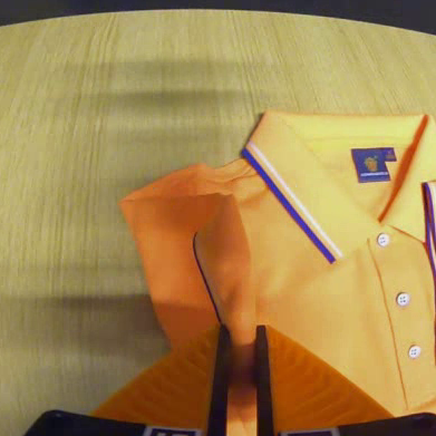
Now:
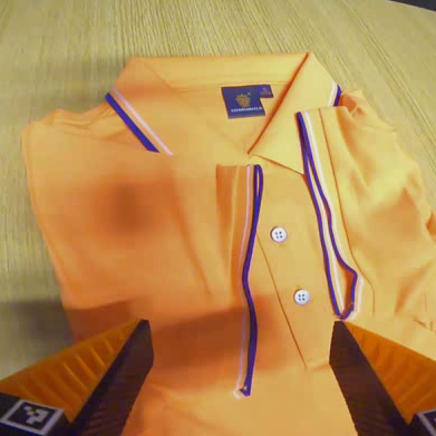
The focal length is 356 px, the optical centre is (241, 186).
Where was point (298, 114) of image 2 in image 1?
[424, 184]
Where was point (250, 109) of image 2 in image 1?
[377, 174]
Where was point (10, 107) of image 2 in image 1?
[133, 149]
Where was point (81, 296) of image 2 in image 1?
hidden
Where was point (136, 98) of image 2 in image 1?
[274, 156]
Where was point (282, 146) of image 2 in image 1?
[409, 216]
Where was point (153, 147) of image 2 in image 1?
[294, 209]
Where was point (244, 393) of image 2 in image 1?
hidden
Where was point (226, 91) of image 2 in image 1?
[356, 153]
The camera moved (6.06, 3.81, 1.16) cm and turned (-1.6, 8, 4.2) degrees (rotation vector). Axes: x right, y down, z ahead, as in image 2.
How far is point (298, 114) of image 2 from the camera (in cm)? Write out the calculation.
Same point in image 1: (424, 184)
Lens distortion: too large to triangulate
Estimated depth ≈ 25.0 cm
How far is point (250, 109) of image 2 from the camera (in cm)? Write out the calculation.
Same point in image 1: (377, 174)
Lens distortion: too large to triangulate
Estimated depth ≈ 26.1 cm
